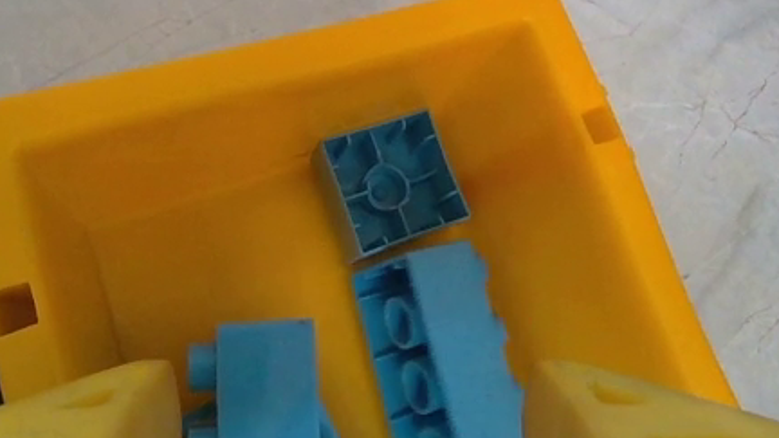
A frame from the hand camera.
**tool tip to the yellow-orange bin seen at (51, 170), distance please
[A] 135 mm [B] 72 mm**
B

